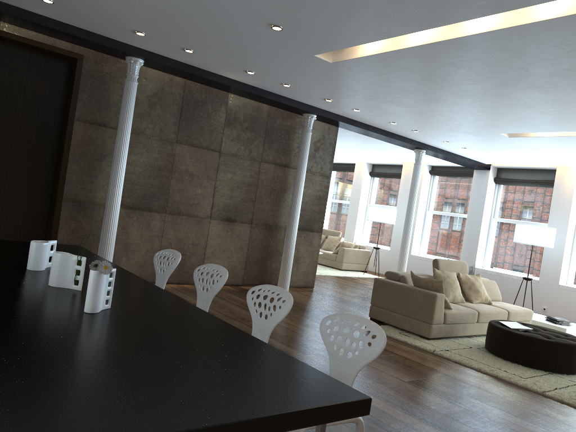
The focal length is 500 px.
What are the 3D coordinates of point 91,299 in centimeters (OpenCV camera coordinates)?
(-85, 36, 216)

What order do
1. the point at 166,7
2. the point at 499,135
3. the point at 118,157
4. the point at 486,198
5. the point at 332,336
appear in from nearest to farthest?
the point at 166,7 → the point at 332,336 → the point at 118,157 → the point at 499,135 → the point at 486,198

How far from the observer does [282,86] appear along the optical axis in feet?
22.8

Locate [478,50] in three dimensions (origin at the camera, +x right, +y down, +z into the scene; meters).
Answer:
(1.72, -1.50, 4.51)

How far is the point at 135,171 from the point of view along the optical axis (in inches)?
263

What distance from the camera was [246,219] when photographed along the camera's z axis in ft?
25.8

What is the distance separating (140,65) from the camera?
6.34 m

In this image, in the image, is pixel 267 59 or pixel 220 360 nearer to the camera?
pixel 220 360

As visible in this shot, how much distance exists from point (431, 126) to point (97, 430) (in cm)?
770

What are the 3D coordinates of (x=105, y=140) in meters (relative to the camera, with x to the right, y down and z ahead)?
(-2.34, -0.97, 6.40)

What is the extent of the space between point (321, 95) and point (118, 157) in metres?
2.92

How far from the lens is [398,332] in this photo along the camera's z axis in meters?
6.17

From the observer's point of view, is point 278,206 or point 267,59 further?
point 278,206

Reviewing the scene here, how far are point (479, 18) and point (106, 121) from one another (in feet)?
14.9

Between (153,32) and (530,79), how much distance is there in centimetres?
398

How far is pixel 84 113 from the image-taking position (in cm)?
620

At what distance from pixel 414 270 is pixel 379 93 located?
6996 millimetres

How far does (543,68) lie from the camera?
4.71 metres

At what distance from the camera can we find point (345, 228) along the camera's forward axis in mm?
14579

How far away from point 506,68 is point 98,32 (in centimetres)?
445

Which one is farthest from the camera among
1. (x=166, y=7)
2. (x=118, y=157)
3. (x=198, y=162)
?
(x=198, y=162)

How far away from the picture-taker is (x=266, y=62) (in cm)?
591

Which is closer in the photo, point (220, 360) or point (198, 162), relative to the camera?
point (220, 360)
